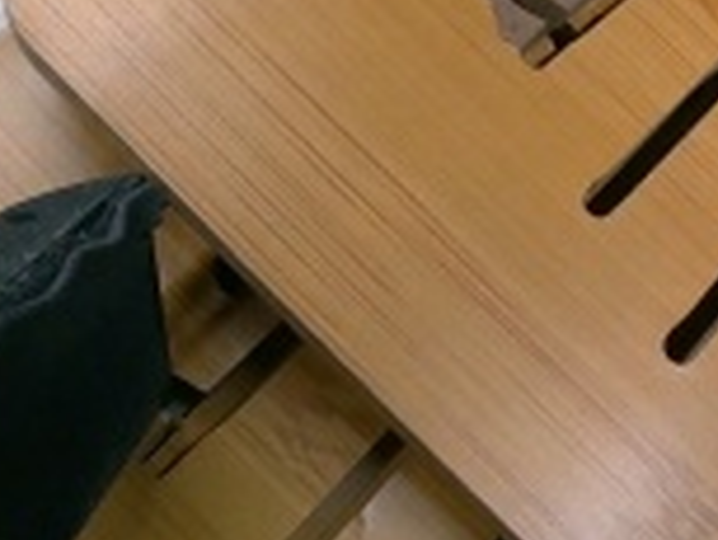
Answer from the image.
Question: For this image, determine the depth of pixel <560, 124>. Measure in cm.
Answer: The camera sees pixel <560, 124> at a depth of 10.3 cm.

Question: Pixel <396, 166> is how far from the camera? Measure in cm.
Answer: Pixel <396, 166> appears at a camera distance of 9.8 cm.

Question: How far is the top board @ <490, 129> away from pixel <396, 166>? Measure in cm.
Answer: Straight-line distance, the top board @ <490, 129> to pixel <396, 166>: 1.1 cm.

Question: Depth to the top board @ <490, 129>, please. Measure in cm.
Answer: The depth of the top board @ <490, 129> is 10.1 cm.

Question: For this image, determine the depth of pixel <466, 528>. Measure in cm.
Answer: Along the camera's viewing axis, pixel <466, 528> is 10.7 cm out.

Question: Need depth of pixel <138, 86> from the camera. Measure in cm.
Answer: Pixel <138, 86> lies at roughly 9.7 cm from the camera.

